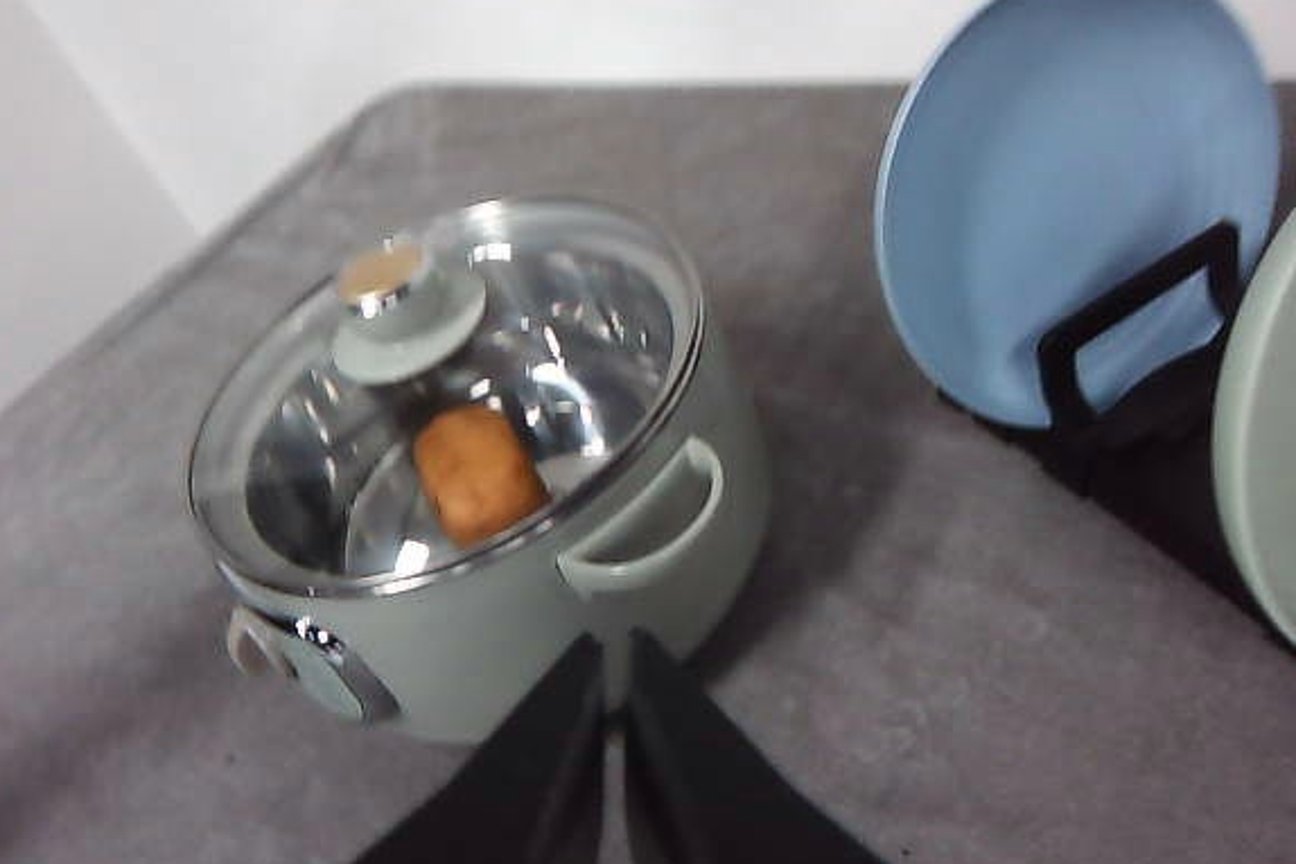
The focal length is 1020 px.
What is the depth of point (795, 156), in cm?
73.2
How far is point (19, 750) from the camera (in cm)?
56.6
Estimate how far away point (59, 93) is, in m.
1.41
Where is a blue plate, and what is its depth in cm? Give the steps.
Pixel: (1096, 118)
Opposite edges: (890, 311), (1247, 42)
Apparent size = √((1247 - 890)² + (311 - 42)²) = 447 px
Real size ≈ 19.4 cm
Distance = focal length × real size / apparent size = 1020 × 19.4 / 447 = 44.3 cm
